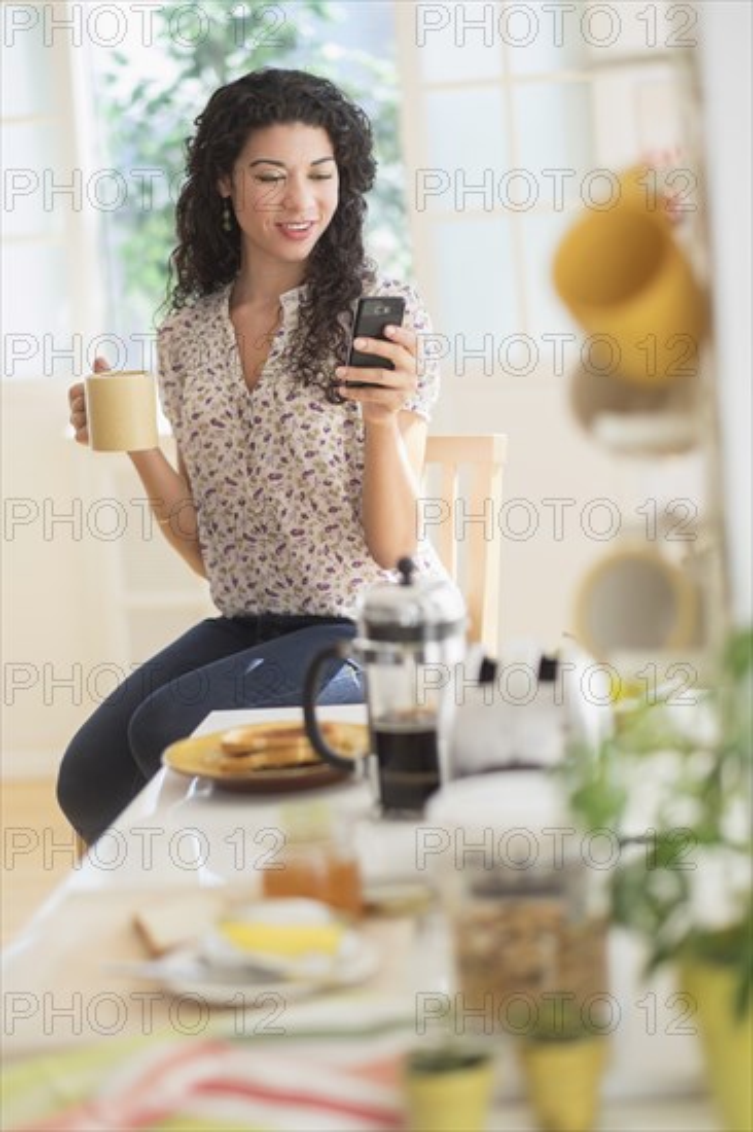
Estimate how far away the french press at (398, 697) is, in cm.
221.2
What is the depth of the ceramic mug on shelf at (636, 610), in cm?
176.1
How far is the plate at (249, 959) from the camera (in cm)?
187.7
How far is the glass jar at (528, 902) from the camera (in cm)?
174.1
